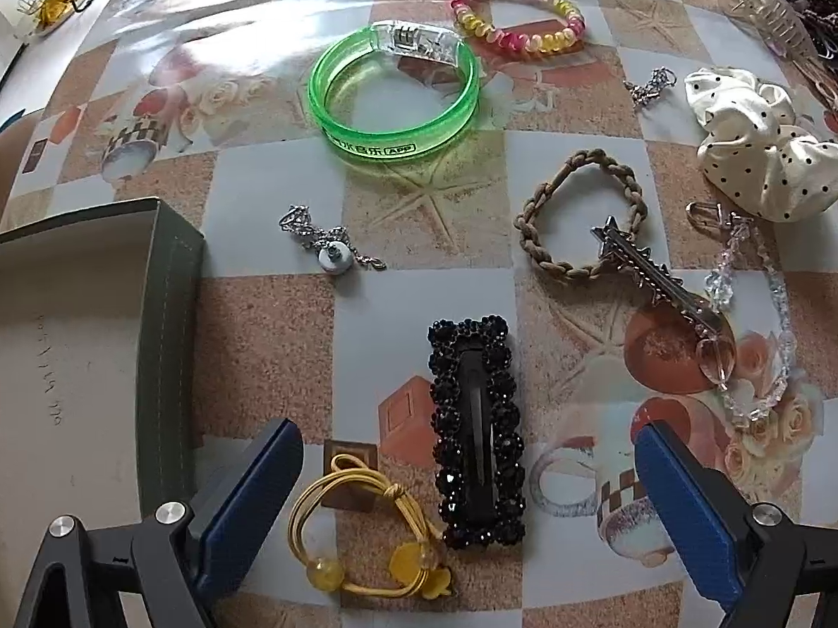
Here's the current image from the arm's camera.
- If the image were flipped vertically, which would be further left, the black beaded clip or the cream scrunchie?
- The black beaded clip.
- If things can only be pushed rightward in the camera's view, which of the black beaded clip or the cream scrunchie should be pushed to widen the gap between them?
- The cream scrunchie.
